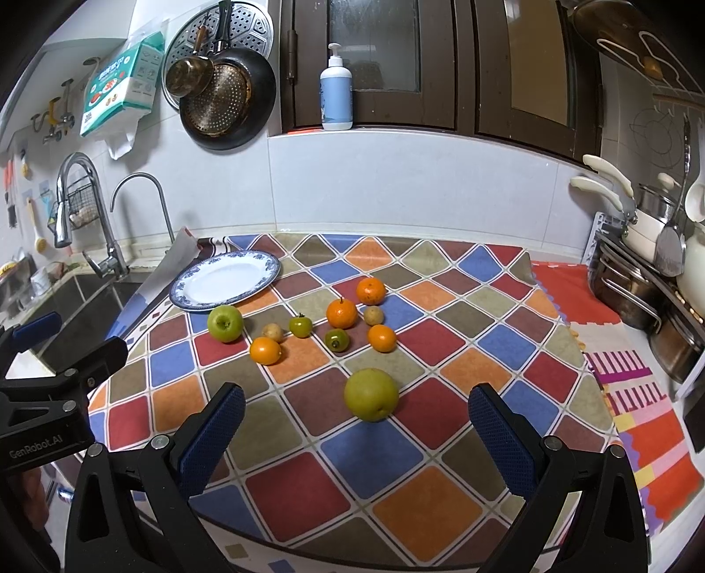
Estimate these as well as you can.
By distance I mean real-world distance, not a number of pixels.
| the spot at pixel x=302, y=370 / the spot at pixel x=545, y=394 distance | 29.2 centimetres |
| depth at the spot at pixel x=302, y=370 | 30.1 centimetres |
| distant one of the spot at pixel x=279, y=410, the spot at pixel x=447, y=275 | the spot at pixel x=447, y=275 |
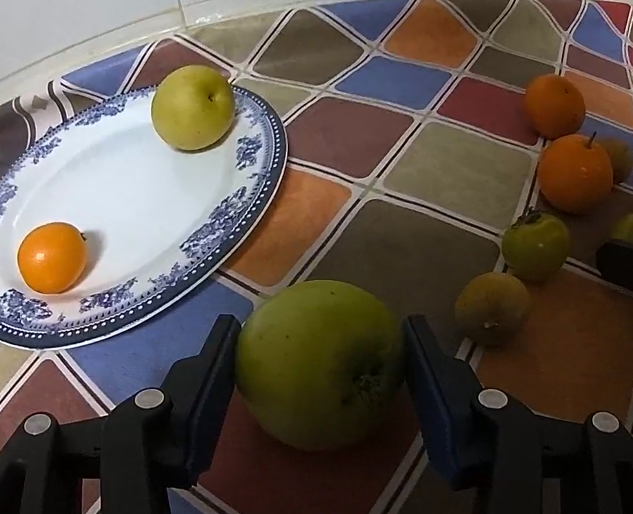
| the spot at pixel x=406, y=175 / the spot at pixel x=364, y=27 distance | 16.6 centimetres |
| depth at the spot at pixel x=364, y=27 | 28.2 centimetres |
| distant one of the spot at pixel x=347, y=369, the spot at pixel x=5, y=246 | the spot at pixel x=5, y=246 |
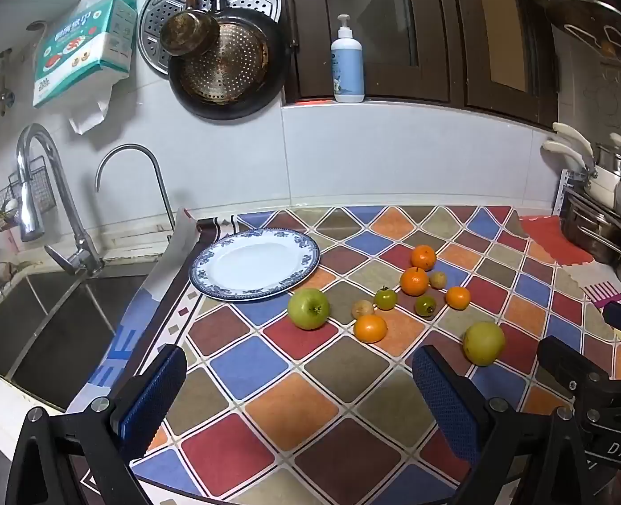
| the spot at pixel x=301, y=453 / the spot at pixel x=296, y=221 distance | 42.7 centimetres |
| depth at the spot at pixel x=515, y=342 | 26.8 centimetres |
| distant one of the spot at pixel x=209, y=368, the spot at pixel x=296, y=221 | the spot at pixel x=296, y=221 |
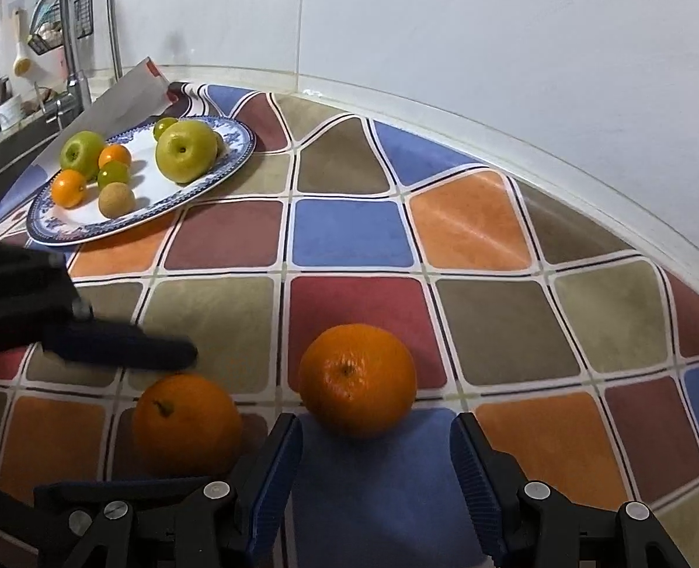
| the spot at pixel x=499, y=239 / the spot at pixel x=659, y=360 distance | 13.1 centimetres |
| depth at the spot at pixel x=208, y=298 | 17.6 centimetres |
| distant one of the spot at pixel x=438, y=110, the spot at pixel x=659, y=360 | the spot at pixel x=438, y=110 |
